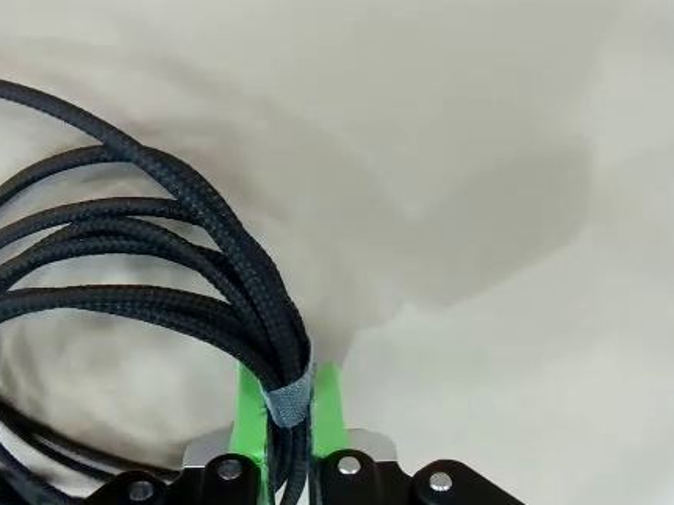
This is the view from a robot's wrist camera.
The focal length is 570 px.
(1) Measure how far the table at (496, 57) and point (341, 171) are from each other. I need it in centimetres. A rough figure will do. Format: JSON
Solution: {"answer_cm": 5}
(2) Can you tell how far point (341, 171) is from the camera, in centimetres? A rough figure will do. Format: JSON
Solution: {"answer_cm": 14}
(3) Which one is more in the foreground, the table at (496, 57) or point (69, 397)? Format: JSON
Solution: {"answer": "table at (496, 57)"}
(4) How far from the camera would you say point (332, 285) is, in centimetres? A rough figure will do. Format: JSON
Solution: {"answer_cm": 16}
(5) How far away from the viewer does point (55, 447) sit, in centimetres? A rough figure will do. Format: JSON
Solution: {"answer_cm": 18}
(6) Looking at this photo, what's the depth of point (584, 80), in centimetres? A rough figure will do. Format: JSON
Solution: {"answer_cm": 14}
